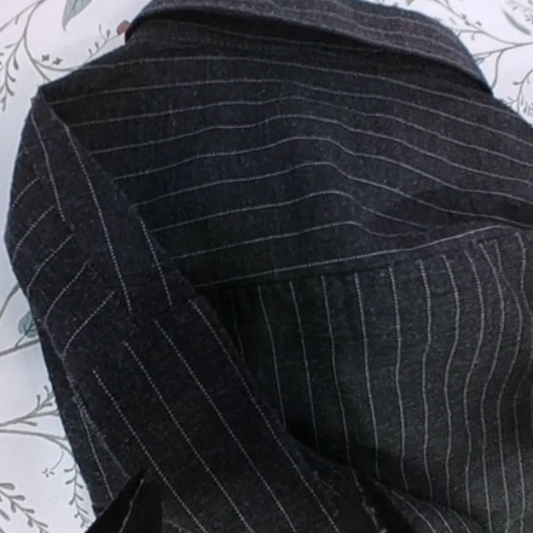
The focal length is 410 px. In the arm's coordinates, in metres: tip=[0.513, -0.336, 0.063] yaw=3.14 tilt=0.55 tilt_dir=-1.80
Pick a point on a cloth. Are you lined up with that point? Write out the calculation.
Cloth: pixel (169, 394)
Spot straight below the gripper: (244, 468)
Gap right in the picture ≈ -0.020 m
Gap up in the picture ≈ 0.022 m
Picture right, in the arm's axes = (cos(yaw), sin(yaw)) = (cos(3.14), sin(3.14)) = (-1.000, 0.002)
Picture up, in the arm's axes = (-sin(yaw), cos(yaw)) = (-0.002, -1.000)
Move = gap right * picture right + gap up * picture up = -0.020 * (-1.000, 0.002) + 0.022 * (-0.002, -1.000) = (0.020, -0.022) m
Goal = tip + move = (0.513, -0.336) + (0.020, -0.022) = (0.533, -0.358) m
Length of the move = sqrt(0.020^2 + (-0.022)^2) = 0.030 m
Lined up (within 0.02 m)? 0.030 >= 0.02, so no
